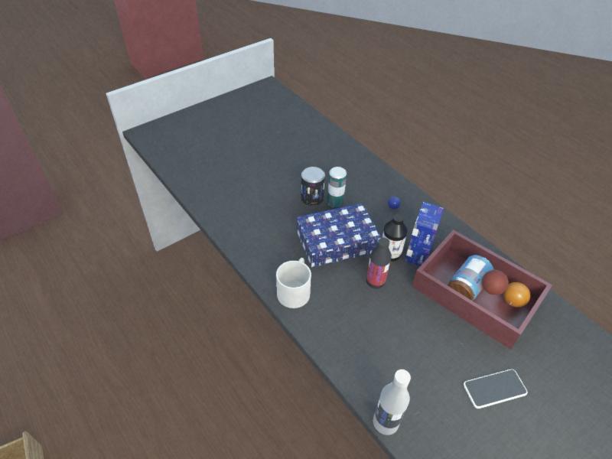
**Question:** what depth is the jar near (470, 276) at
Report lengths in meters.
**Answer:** 1.33 metres

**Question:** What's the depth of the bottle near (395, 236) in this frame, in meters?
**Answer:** 1.39 metres

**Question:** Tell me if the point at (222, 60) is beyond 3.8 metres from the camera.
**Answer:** No

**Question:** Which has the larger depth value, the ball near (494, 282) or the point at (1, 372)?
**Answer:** The point at (1, 372)

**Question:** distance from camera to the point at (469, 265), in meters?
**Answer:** 1.37 metres

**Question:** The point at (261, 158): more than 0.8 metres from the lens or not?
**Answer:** Yes

